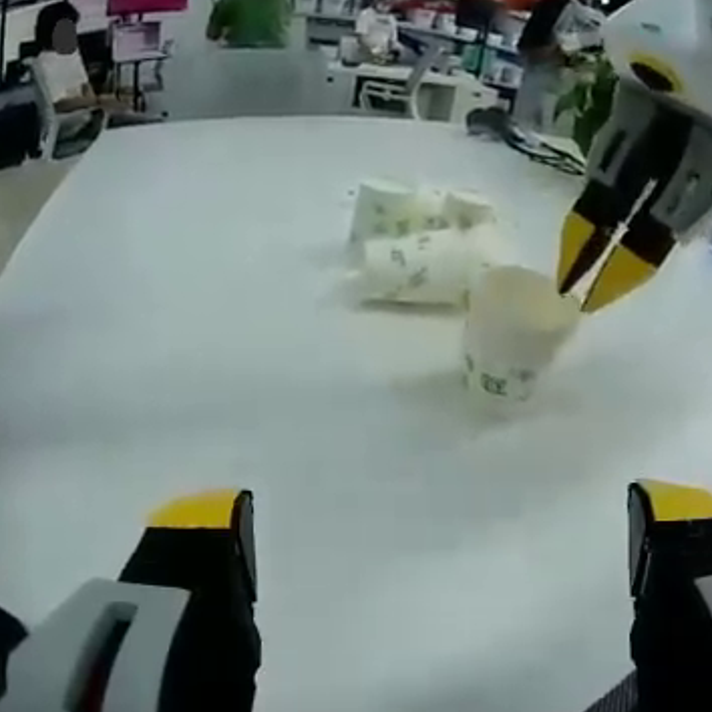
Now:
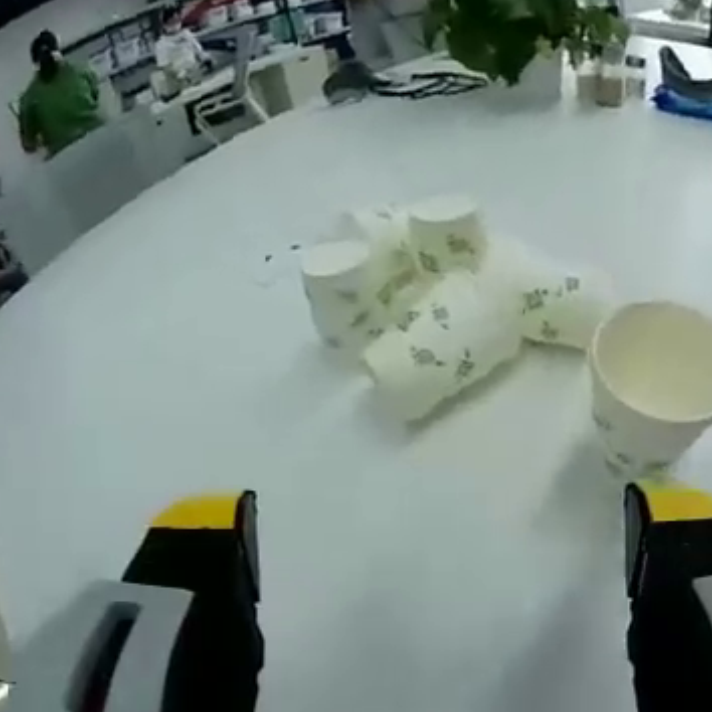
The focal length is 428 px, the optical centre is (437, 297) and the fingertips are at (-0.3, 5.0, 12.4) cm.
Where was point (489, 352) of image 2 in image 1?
[440, 286]
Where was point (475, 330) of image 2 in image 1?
[439, 262]
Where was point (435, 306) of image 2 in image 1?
[424, 236]
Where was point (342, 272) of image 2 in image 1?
[384, 191]
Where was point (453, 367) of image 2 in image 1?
[410, 272]
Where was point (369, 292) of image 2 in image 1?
[393, 215]
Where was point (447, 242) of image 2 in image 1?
[459, 216]
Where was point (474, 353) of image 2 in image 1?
[429, 275]
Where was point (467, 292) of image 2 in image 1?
[449, 239]
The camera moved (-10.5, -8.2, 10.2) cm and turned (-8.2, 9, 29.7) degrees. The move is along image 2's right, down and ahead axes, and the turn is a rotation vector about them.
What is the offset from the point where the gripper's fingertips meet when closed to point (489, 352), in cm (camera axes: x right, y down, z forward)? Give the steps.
In image 1: (440, 286)
Lens distortion: small
With the camera's turn undone = (440, 286) rotated by (8.2, -9, -29.7) degrees = (353, 244)
Shift in x = 353 - 489 = -136 px
Pixels from centre = 353 - 437 = -84 px
Depth = (focal length * move right - pixels from centre * move ahead) / shift = (428 * (-10.5) - (-84) * 10.2) / (-136) = (-4494 - (-856.8)) / (-136) = -3637.2 / (-136) = 26.7 cm
Right of the camera = (x - centre x) * depth / focal length = (489 - 437) * 26.7 / 428 = 3.2 cm
Down from the camera = (y - centre y) * depth / focal length = (352 - 297) * 26.7 / 428 = 3.4 cm
From the fingertips = (right, down, depth) - fingertips = (3.2, 3.4, 26.7) - (-0.3, 5.0, 12.4) = (3.5, -1.6, 14.3) cm
Would the fingertips close on that exact spot? no
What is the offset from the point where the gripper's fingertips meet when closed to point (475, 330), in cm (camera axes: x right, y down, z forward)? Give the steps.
In image 1: (439, 262)
Lens distortion: small
With the camera's turn undone = (439, 262) rotated by (8.2, -9, -29.7) degrees = (339, 222)
Shift in x = 339 - 475 = -136 px
Pixels from centre = 339 - 437 = -98 px
Depth = (focal length * move right - pixels from centre * move ahead) / shift = (428 * (-10.5) - (-98) * 10.2) / (-136) = (-4494 - (-999.6)) / (-136) = -3494.4 / (-136) = 25.7 cm
Right of the camera = (x - centre x) * depth / focal length = (475 - 437) * 25.7 / 428 = 2.3 cm
Down from the camera = (y - centre y) * depth / focal length = (330 - 297) * 25.7 / 428 = 2.0 cm
From the fingertips = (right, down, depth) - fingertips = (2.3, 2.0, 25.7) - (-0.3, 5.0, 12.4) = (2.6, -3.0, 13.3) cm
Would the fingertips close on that exact spot? no
